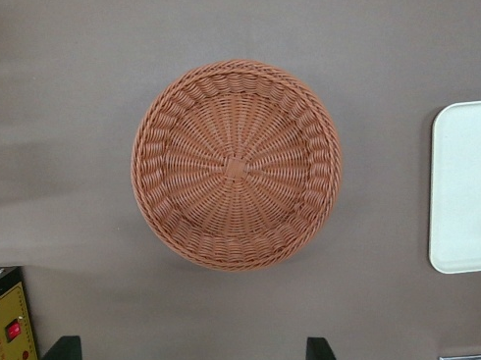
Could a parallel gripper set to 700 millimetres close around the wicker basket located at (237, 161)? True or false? true
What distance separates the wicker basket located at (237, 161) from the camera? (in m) roughly 0.572 metres
